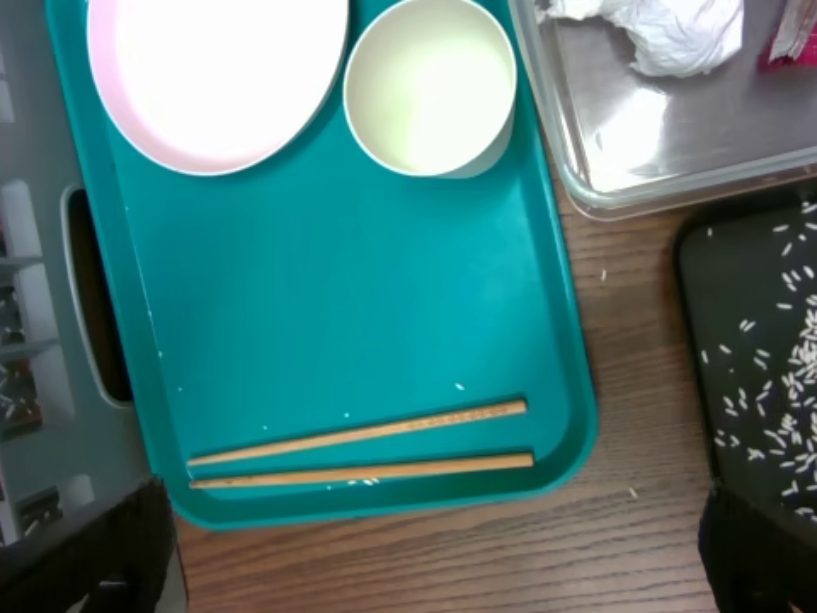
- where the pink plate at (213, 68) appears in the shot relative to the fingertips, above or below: above
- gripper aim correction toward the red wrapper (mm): right 158, up 76
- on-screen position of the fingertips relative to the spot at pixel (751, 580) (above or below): above
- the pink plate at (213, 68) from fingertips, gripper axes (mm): left 145, up 62, forward 313
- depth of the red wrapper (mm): 229
